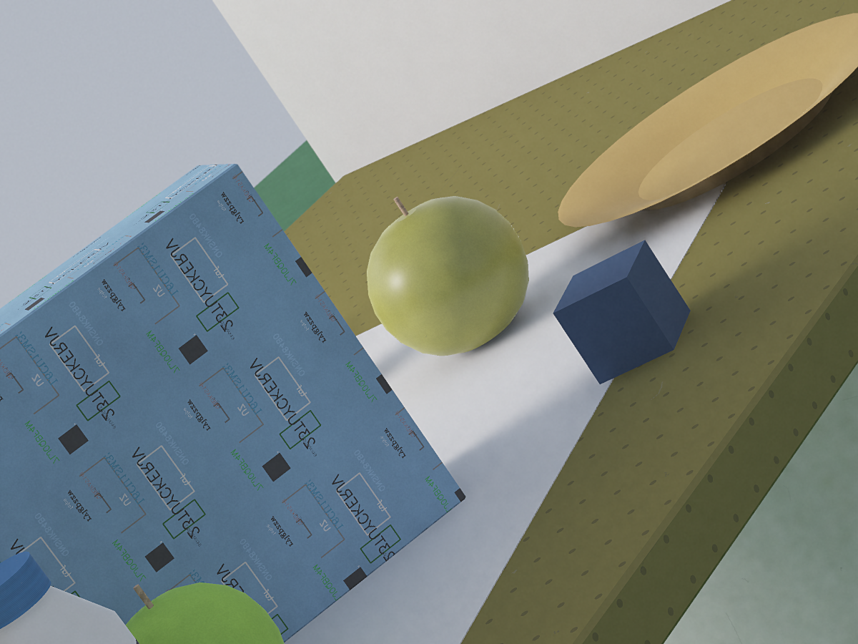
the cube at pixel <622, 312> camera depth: 100.1 centimetres
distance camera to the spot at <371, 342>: 132.0 centimetres
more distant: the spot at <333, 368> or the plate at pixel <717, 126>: the plate at pixel <717, 126>
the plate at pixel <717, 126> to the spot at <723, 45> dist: 19.5 centimetres
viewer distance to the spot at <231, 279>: 95.3 centimetres
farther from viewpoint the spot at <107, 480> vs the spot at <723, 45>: the spot at <723, 45>
